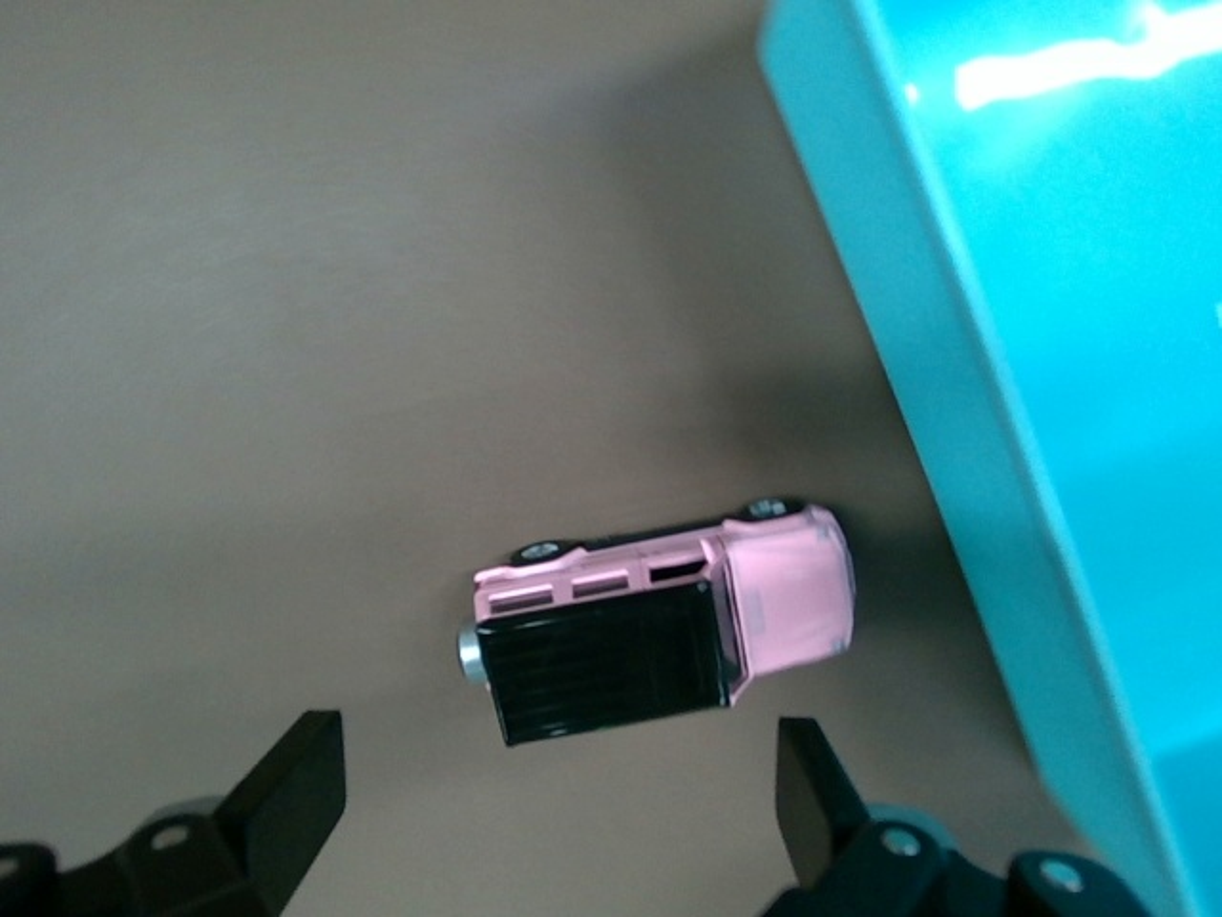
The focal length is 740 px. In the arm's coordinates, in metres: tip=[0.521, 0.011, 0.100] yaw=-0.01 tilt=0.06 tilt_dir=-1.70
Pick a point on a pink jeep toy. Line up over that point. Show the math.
Pink jeep toy: at (621, 629)
Spot straight below the gripper: (579, 619)
Error right in the picture ≈ 0.013 m
Error up in the picture ≈ -0.003 m
Picture right, in the arm's axes = (cos(yaw), sin(yaw)) = (cos(-0.01), sin(-0.01)) = (1.000, -0.010)
Picture up, in the arm's axes = (-sin(yaw), cos(yaw)) = (0.010, 1.000)
Move = error right × picture right + error up × picture up = 0.013 × (1.000, -0.010) + (-0.003) × (0.010, 1.000) = (0.013, -0.003) m
Target = tip + move = (0.521, 0.011) + (0.013, -0.003) = (0.534, 0.008) m
Length of the move = √(0.013² + (-0.003)²) = 0.013 m
Lined up to begin with (within 0.02 m)? 0.013 < 0.02, so yes
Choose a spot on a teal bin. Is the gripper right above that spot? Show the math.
Teal bin: at (1012, 161)
Spot straight below the gripper: (579, 619)
Error right in the picture ≈ 0.143 m
Error up in the picture ≈ 0.141 m
Picture right, in the arm's axes = (cos(yaw), sin(yaw)) = (cos(-0.01), sin(-0.01)) = (1.000, -0.010)
Picture up, in the arm's axes = (-sin(yaw), cos(yaw)) = (0.010, 1.000)
Move = error right × picture right + error up × picture up = 0.143 × (1.000, -0.010) + 0.141 × (0.010, 1.000) = (0.144, 0.140) m
Target = tip + move = (0.521, 0.011) + (0.144, 0.140) = (0.665, 0.151) m
Length of the move = √(0.144² + 0.140²) = 0.201 m
Lined up (within 0.02 m)? 0.201 ≥ 0.02, so no
